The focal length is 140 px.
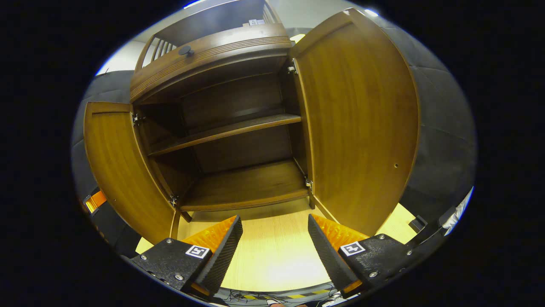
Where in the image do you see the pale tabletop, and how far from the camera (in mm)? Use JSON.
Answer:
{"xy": [268, 251], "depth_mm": 339}

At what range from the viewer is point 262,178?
61.2cm

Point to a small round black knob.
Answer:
(185, 50)

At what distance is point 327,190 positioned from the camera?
32.9cm

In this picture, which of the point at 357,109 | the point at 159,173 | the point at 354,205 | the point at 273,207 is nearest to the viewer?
the point at 357,109

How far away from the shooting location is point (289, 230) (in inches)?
16.36

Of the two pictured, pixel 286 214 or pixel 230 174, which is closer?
pixel 286 214

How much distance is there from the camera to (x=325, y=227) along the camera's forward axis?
105 mm

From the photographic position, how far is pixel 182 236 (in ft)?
1.32

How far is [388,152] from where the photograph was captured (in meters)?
0.12

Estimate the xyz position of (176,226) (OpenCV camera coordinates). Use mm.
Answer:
(-368, 299, 357)

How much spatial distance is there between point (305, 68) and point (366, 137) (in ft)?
0.73

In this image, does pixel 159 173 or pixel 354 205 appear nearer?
pixel 354 205

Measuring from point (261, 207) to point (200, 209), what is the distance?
0.858 feet

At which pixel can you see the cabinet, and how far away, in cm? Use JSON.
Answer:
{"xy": [230, 140], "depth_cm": 67.9}

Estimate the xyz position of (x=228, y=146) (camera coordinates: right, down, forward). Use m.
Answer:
(-0.239, -0.063, 0.689)

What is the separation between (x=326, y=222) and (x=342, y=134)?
171 millimetres

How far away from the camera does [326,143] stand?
0.28 m

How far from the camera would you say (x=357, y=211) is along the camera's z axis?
205 mm

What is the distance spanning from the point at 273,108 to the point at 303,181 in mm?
395
